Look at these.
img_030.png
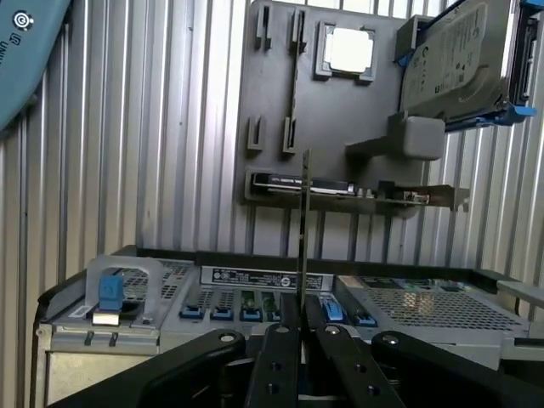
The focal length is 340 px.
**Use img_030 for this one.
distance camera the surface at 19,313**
35.5 centimeters.

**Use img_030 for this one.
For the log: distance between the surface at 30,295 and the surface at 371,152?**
38.1 centimeters.

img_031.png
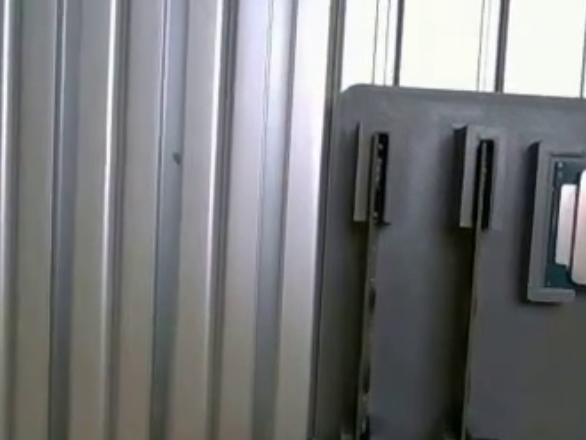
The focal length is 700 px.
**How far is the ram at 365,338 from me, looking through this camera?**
25.6 centimeters.

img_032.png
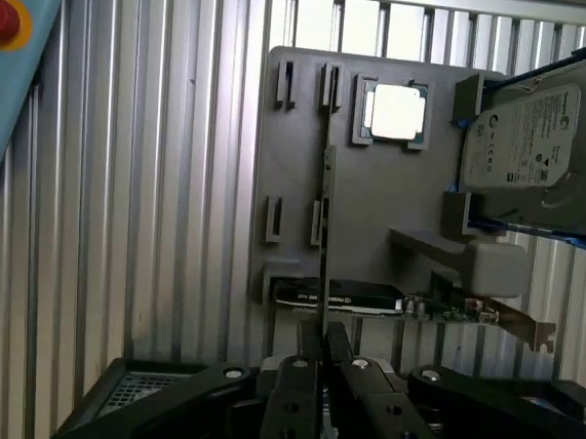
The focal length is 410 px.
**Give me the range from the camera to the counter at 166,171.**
33.4 centimeters.

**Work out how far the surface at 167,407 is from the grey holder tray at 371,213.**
28.1 centimeters.

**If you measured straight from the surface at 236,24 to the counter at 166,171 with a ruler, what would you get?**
13.5 centimeters.

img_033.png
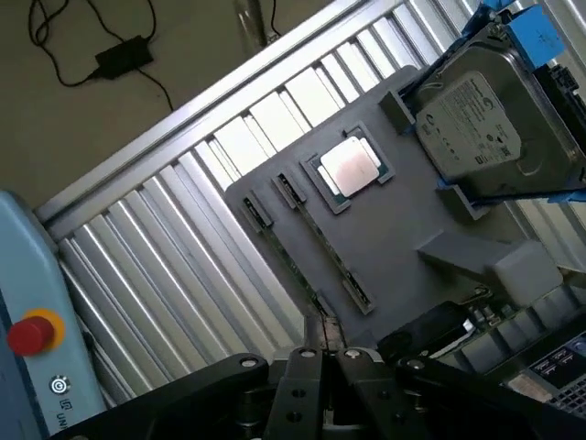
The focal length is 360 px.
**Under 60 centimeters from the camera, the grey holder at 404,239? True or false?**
True.

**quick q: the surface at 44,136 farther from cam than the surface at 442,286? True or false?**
True.

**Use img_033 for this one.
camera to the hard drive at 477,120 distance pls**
22.8 centimeters.

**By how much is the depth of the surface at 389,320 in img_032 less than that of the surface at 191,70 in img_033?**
77.7 centimeters.

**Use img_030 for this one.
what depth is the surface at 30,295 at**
35.4 centimeters.

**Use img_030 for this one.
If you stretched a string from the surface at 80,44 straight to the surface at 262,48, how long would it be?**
18.7 centimeters.

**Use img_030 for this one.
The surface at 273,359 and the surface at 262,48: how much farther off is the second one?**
26.2 centimeters.

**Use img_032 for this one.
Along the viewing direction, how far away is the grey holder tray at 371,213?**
34.7 centimeters.

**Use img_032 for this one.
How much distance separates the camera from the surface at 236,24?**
33.1 centimeters.

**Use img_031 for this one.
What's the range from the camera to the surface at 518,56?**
26.2 centimeters.

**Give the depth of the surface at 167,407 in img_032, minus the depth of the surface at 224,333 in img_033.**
-25.3 centimeters.

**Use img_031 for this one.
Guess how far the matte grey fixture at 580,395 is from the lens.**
25.5 centimeters.

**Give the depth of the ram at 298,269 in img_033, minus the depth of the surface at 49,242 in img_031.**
5.3 centimeters.

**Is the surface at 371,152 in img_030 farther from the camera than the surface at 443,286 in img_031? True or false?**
True.

